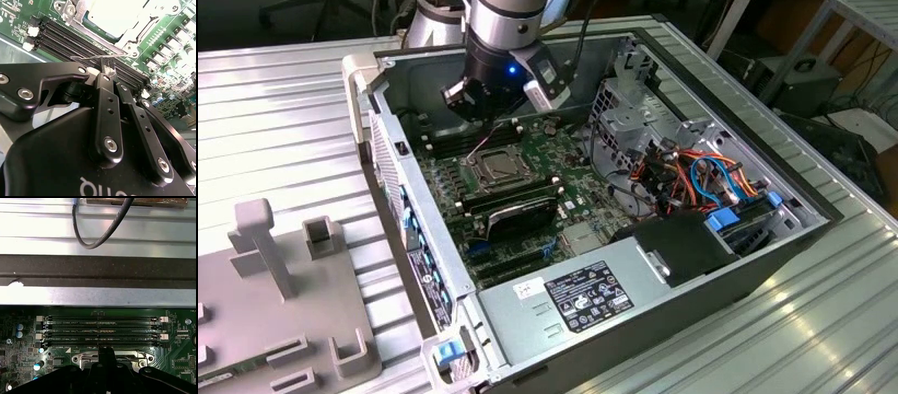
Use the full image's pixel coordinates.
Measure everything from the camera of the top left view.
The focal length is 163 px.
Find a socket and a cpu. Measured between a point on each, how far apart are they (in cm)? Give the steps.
Socket: at (146, 22), depth ≈ 15.5 cm
Cpu: at (116, 15), depth ≈ 15.2 cm
Difference across the image ≈ 3.1 cm
Depth difference = 15.5 − 15.2 = 0.3 cm
Distance = √(difference across the image² + depth difference²) = √(3.1² + 0.3²) = 3.1 cm
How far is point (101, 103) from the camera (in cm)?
9.2
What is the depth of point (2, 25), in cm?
18.1
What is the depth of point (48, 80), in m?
0.091
